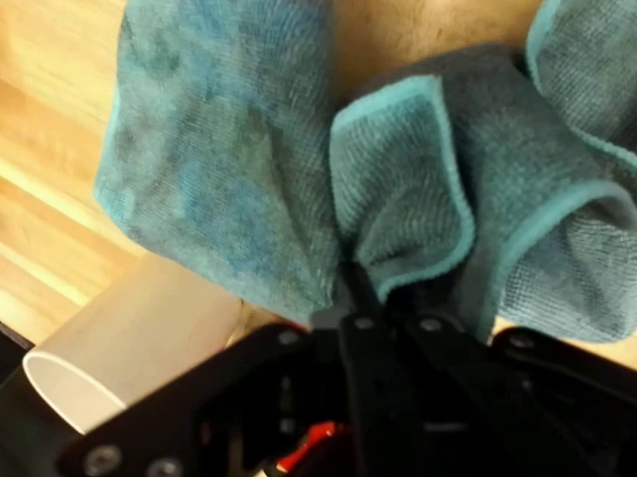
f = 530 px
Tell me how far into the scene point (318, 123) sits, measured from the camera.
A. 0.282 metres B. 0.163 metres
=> B. 0.163 metres
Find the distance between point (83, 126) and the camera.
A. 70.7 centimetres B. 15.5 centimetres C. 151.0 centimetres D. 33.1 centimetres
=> D. 33.1 centimetres
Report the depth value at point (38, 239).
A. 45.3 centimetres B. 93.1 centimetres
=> A. 45.3 centimetres
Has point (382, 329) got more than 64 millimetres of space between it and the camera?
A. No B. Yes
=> B. Yes
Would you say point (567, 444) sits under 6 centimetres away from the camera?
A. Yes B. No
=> B. No
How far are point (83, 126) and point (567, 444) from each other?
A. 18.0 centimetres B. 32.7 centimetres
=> B. 32.7 centimetres
